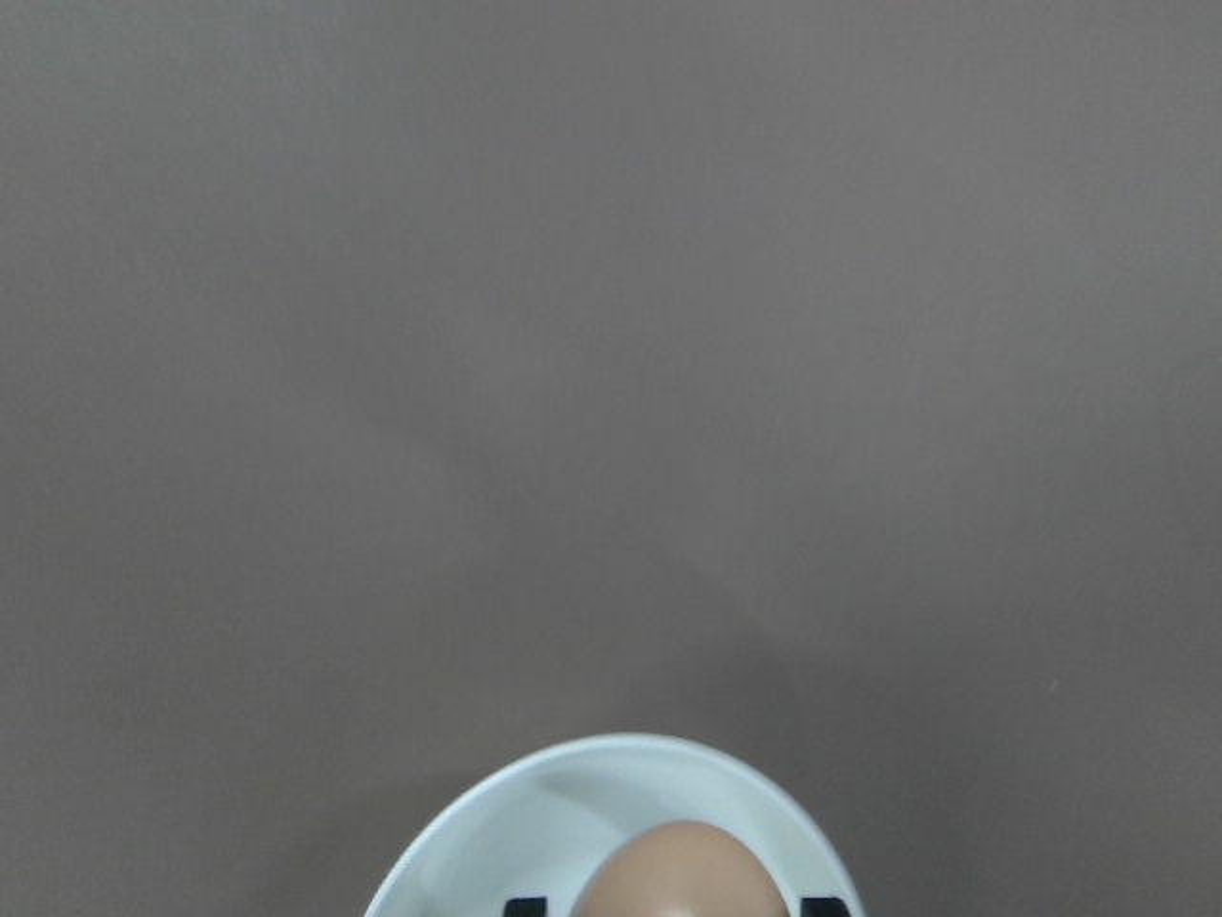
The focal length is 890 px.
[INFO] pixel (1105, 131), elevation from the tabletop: 0.0 cm
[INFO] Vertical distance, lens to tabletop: 24.0 cm
